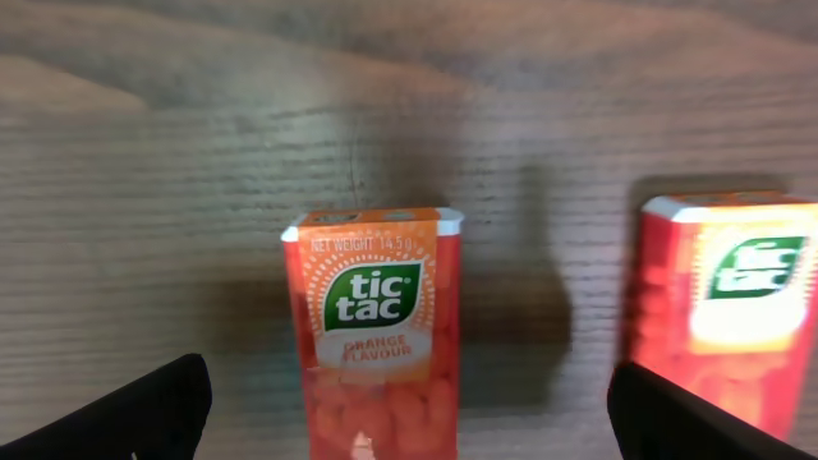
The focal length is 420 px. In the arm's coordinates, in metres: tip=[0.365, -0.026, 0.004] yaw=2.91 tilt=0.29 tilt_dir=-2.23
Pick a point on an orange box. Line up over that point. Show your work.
Orange box: pixel (375, 318)
Spot straight below the gripper: (401, 384)
Offset right in the picture: about -0.006 m
Offset up in the picture: about 0.017 m
Picture right, in the arm's axes = (cos(yaw), sin(yaw)) = (cos(2.91), sin(2.91)) = (-0.973, 0.230)
Picture up, in the arm's axes = (-sin(yaw), cos(yaw)) = (-0.230, -0.973)
Move = offset right * picture right + offset up * picture up = -0.006 * (-0.973, 0.230) + 0.017 * (-0.230, -0.973) = (0.002, -0.018) m
Target = tip + move = (0.365, -0.026) + (0.002, -0.018) = (0.367, -0.044) m
Distance to move = sqrt(0.002^2 + (-0.018)^2) = 0.018 m
Lined up already (within 0.02 m)? 0.018 < 0.02, so yes
